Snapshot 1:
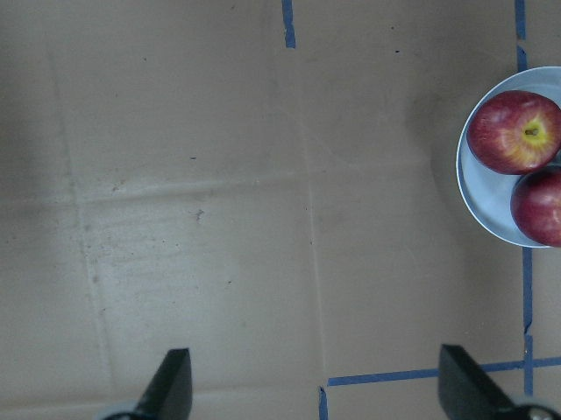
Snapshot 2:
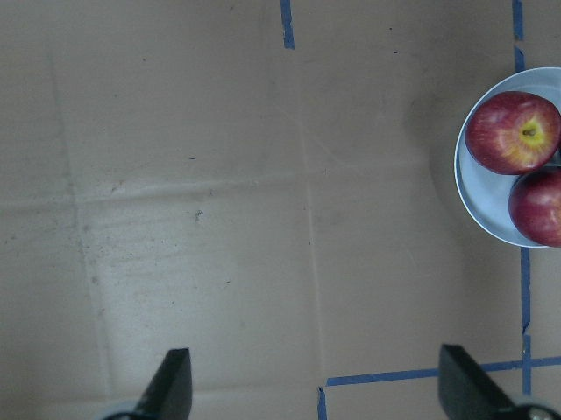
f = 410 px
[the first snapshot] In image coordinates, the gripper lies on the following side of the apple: left.
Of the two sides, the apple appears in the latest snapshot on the right.
